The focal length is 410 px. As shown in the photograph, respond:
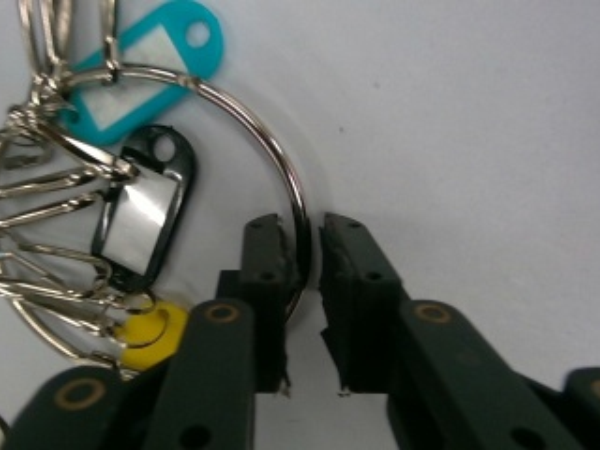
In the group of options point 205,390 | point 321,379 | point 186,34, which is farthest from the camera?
point 321,379

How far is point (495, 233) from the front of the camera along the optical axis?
4.23 inches

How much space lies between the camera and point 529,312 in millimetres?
111

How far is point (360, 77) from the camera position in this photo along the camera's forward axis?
0.330 feet

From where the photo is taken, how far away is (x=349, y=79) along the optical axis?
0.10 m

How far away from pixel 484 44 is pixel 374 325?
7.2cm

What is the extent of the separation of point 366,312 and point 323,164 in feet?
0.15

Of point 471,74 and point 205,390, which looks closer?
point 205,390

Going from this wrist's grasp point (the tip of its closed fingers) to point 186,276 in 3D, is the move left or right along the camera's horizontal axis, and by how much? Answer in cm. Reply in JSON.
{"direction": "left", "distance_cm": 3.2}

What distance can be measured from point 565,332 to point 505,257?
2.6 centimetres

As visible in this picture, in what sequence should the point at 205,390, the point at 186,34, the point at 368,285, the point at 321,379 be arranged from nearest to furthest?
the point at 205,390 < the point at 368,285 < the point at 186,34 < the point at 321,379

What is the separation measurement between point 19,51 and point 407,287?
0.12 m

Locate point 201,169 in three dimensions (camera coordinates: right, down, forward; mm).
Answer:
(-26, -15, 105)

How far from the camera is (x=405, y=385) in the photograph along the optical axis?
0.07m

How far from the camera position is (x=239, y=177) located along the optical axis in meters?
0.11

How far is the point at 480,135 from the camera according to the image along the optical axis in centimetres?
10.2

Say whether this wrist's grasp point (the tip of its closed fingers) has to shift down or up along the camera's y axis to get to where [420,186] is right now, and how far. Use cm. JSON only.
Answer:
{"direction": "up", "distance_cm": 1.8}

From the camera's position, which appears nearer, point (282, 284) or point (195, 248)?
point (282, 284)

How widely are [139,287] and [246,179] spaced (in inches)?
1.68

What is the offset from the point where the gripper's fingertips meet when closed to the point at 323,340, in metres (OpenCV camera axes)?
(0.007, 0.024, 0.002)

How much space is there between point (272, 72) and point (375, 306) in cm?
6.3

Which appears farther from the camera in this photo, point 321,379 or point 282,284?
point 321,379

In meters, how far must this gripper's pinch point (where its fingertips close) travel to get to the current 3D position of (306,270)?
0.02

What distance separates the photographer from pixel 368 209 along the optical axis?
107 mm

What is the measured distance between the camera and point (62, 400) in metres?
0.05

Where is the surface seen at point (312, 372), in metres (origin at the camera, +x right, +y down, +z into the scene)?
(0.003, 0.042, 0.118)

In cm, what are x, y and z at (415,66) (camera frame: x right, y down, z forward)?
(2.7, -3.8, 9.9)
